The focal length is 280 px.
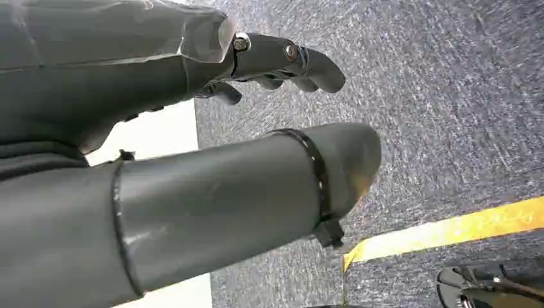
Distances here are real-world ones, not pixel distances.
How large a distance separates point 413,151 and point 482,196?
5.71 inches

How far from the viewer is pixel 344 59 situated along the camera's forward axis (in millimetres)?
744

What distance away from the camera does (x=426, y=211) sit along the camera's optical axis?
54.0 centimetres

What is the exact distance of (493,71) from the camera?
0.490m

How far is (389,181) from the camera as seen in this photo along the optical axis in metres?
0.606

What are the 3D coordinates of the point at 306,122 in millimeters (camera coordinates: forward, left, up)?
(818, -103, 98)

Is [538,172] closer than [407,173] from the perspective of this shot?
Yes

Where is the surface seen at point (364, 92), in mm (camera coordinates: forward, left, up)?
(683, -230, 154)

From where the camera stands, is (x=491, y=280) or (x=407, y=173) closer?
(x=491, y=280)

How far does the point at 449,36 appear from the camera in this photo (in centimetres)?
55.2

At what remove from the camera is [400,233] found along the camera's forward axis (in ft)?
1.873

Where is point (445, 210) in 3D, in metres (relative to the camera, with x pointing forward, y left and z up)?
(0.516, -0.325, -0.103)

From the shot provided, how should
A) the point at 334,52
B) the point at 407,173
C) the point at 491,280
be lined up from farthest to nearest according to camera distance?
the point at 334,52 > the point at 407,173 > the point at 491,280

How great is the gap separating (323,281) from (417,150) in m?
0.390

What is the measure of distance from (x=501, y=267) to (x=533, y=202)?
113mm

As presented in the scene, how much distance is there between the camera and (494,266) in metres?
0.435

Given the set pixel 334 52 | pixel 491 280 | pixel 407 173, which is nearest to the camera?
pixel 491 280

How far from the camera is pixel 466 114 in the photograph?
0.512 meters

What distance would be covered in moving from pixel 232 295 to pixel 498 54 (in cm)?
97.9

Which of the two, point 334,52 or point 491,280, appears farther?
point 334,52

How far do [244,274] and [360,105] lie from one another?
2.162 ft

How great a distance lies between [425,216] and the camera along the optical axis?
0.541m
